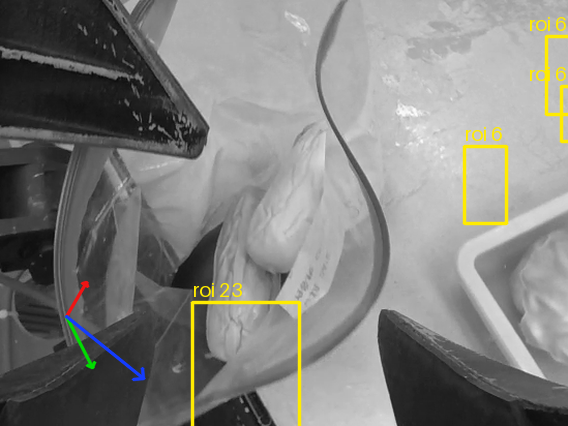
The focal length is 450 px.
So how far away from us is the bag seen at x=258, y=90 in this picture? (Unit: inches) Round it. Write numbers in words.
eighteen inches
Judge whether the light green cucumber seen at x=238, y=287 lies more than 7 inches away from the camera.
yes
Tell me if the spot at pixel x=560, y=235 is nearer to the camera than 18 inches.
yes
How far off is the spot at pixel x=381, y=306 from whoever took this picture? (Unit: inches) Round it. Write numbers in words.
fourteen inches
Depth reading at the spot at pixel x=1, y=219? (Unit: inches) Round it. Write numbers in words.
eleven inches
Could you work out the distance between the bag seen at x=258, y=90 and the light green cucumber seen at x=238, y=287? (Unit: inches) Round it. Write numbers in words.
ten inches
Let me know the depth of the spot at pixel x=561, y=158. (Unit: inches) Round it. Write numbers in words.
fifteen inches
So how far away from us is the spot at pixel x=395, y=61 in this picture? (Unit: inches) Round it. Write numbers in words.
seventeen inches
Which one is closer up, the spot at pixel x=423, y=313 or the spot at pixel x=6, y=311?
the spot at pixel x=423, y=313
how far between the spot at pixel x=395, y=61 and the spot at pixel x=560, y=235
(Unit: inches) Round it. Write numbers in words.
nine inches
